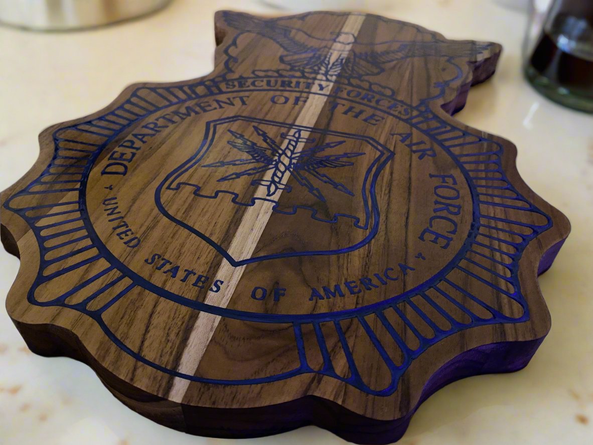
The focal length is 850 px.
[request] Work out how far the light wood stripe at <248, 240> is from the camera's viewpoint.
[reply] 0.549 metres or so.
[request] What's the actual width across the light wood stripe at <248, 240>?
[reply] My estimate is 0.013 metres.
